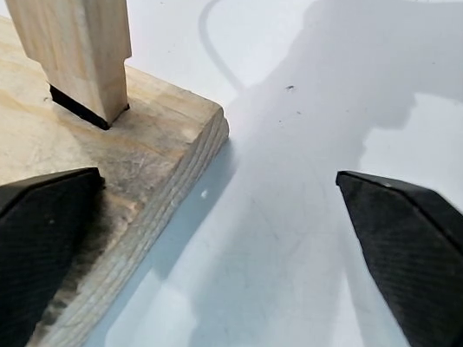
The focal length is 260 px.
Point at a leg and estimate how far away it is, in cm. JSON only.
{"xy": [72, 19], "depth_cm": 7.7}
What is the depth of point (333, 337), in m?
0.09
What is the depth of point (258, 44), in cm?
18.0
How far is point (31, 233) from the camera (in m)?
0.07
